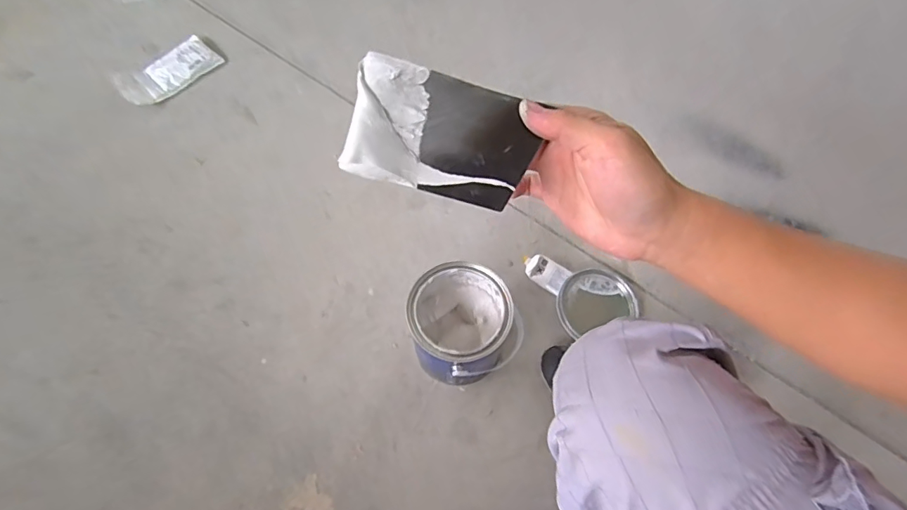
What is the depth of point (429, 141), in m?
0.303
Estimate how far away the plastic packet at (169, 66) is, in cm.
108.1
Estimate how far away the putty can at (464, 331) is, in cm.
75.0
